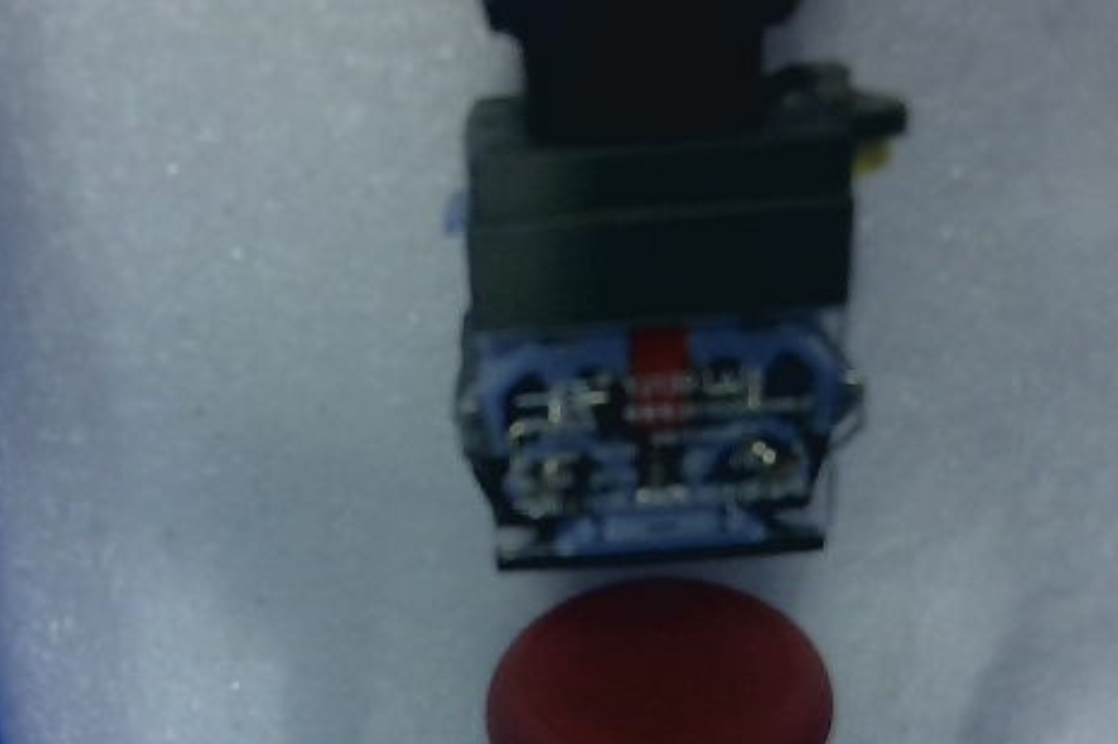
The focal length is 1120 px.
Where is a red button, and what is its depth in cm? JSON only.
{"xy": [660, 706], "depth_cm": 12.4}
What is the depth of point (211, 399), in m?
0.13
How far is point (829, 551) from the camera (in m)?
0.14
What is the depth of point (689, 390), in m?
0.10
